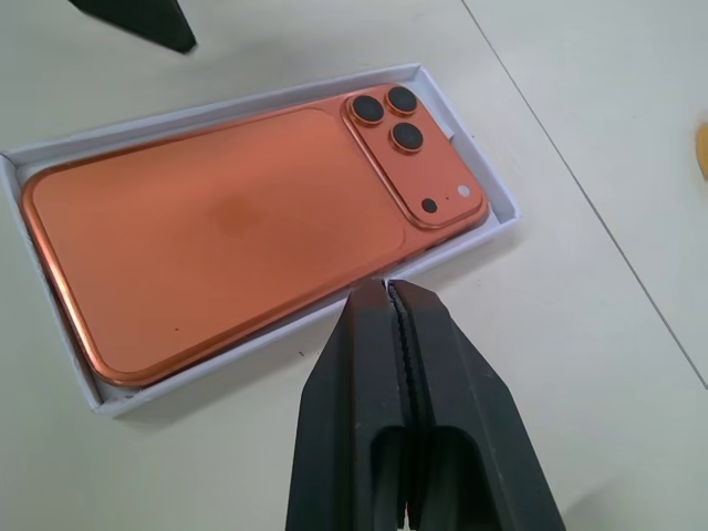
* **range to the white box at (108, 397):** 14.1 centimetres.
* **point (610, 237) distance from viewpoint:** 24.9 centimetres.
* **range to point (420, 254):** 19.1 centimetres.
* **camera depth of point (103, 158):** 15.4 centimetres.
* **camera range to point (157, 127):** 18.1 centimetres.
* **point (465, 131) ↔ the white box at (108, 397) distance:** 20.0 centimetres.
